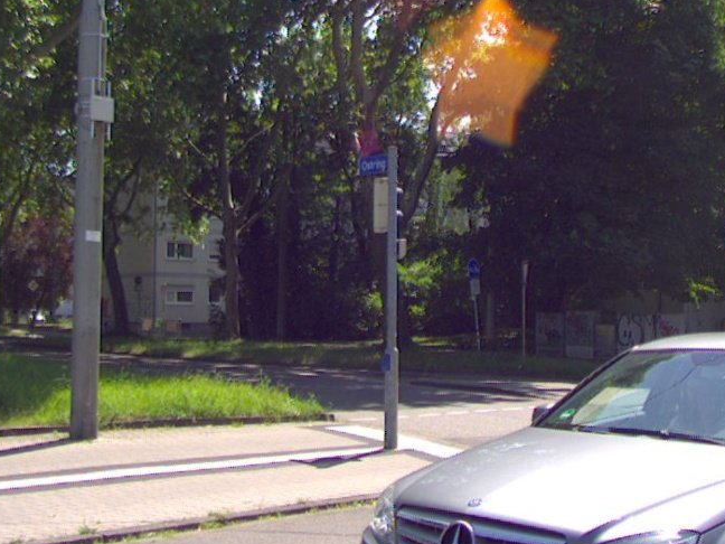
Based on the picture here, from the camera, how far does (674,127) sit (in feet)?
103

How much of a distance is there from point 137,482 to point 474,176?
86.2ft

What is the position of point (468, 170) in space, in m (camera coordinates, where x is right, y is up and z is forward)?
(3.32, 3.07, 35.37)

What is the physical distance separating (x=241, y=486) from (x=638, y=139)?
80.4 feet

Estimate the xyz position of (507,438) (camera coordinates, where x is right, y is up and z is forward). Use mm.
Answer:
(702, -780, 5398)

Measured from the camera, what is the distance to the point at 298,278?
4884cm

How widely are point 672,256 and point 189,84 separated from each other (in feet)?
47.6

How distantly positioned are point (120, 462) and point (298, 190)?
3829 cm

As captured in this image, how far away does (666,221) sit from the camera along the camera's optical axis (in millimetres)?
32318

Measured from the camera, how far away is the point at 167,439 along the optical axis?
12981 millimetres

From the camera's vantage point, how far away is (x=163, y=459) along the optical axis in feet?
37.4

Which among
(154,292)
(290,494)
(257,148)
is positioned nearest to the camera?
(290,494)

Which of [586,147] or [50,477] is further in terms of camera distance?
[586,147]

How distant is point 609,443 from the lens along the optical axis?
4919 mm

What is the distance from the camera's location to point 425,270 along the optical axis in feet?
169

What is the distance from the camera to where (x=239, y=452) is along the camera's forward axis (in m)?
12.1

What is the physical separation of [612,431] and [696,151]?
91.7 feet

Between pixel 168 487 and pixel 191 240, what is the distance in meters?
52.5

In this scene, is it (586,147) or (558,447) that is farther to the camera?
(586,147)

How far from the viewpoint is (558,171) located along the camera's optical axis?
106 feet

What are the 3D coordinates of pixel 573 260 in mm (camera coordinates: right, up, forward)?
(5840, 288, 31247)

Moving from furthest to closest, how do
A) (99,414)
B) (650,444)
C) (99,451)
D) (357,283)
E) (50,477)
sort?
(357,283)
(99,414)
(99,451)
(50,477)
(650,444)

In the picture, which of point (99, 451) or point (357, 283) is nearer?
point (99, 451)
